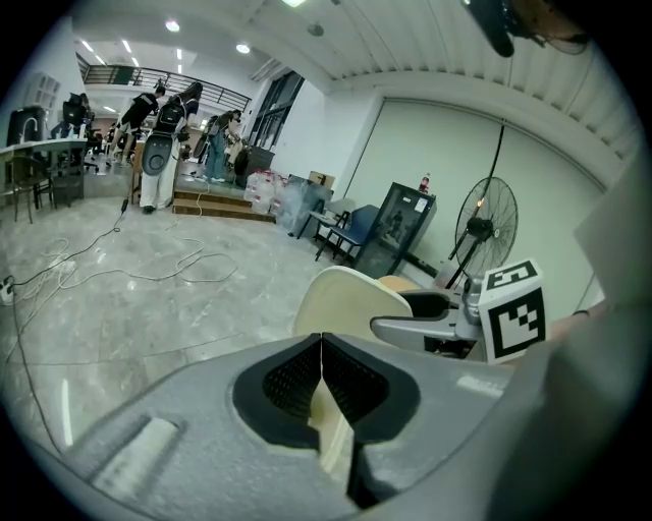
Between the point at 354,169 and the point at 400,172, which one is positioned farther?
the point at 354,169

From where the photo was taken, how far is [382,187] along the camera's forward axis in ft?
6.423

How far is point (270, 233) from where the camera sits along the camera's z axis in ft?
6.391

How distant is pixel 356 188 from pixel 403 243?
144.7 cm

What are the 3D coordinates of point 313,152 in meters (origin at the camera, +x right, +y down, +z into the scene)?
(-0.154, -1.931, 2.455)

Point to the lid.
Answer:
[342,300]

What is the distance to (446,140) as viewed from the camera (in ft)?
4.265

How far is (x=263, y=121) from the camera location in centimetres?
436.0

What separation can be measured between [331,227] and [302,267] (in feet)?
1.773

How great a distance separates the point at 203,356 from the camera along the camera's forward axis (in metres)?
0.482

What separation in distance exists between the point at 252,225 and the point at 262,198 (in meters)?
0.504

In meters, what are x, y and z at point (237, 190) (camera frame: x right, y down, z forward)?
(-1.457, -1.183, 2.357)

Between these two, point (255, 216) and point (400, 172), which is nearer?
point (400, 172)

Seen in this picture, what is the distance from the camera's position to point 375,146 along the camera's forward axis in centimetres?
194.1

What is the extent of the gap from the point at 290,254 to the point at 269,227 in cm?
76.2

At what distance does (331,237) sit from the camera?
2.344 metres

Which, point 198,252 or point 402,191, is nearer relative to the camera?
point 198,252

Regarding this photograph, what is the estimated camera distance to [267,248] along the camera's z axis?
1559mm

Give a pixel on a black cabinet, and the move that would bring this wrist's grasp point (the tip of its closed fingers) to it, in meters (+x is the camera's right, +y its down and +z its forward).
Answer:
(406, 219), offset (0.681, -0.373, 1.023)

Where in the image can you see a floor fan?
(488, 229)
